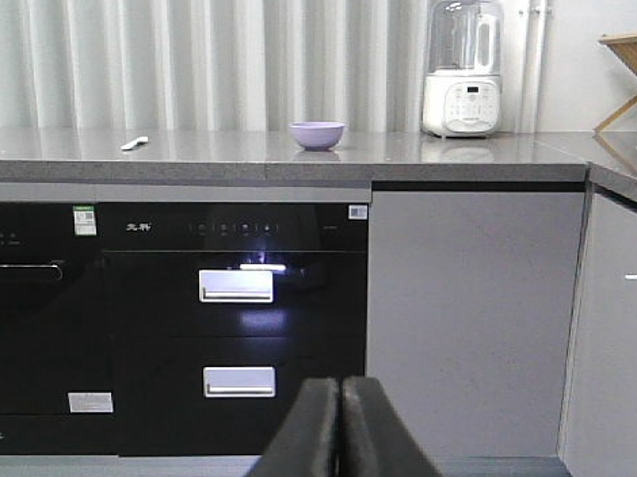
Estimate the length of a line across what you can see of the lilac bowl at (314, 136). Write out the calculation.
Actual size ≈ 10.9 cm
Edges: (293, 136), (340, 136)
Apparent size = 340 - 293 = 47 px
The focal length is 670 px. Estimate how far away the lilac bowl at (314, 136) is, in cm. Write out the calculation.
Depth = focal length × actual size / apparent size = 670 × 10.9 / 47 = 155.4 cm
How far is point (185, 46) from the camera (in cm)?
196.8
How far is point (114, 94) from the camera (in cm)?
201.6
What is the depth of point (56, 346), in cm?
152.4
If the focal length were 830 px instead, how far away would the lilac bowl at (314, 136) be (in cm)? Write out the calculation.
Depth = focal length × actual size / apparent size = 830 × 10.9 / 47 = 192.5 cm
